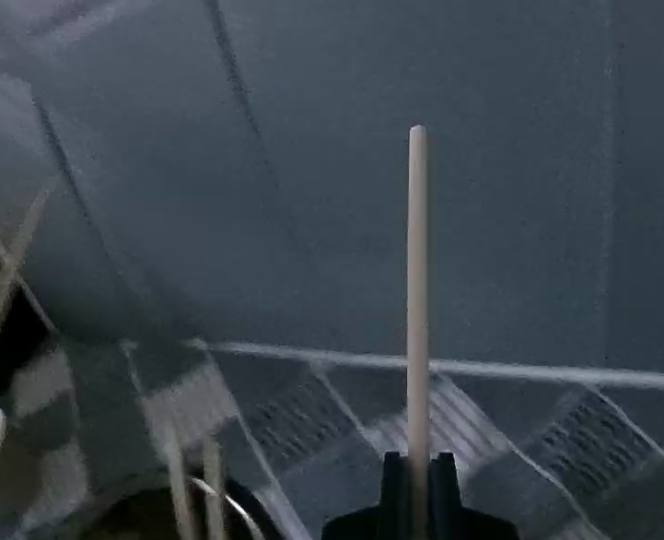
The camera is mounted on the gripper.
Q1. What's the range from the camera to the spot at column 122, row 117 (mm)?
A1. The depth is 376mm.

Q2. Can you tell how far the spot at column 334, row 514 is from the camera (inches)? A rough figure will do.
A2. It's about 14in away.

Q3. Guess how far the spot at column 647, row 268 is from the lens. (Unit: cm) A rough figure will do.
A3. I'd estimate 30cm.

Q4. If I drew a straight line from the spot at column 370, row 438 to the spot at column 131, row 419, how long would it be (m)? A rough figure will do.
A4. 0.22m

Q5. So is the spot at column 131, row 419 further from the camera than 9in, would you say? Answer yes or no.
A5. Yes.

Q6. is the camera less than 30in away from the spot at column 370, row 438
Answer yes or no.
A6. Yes.

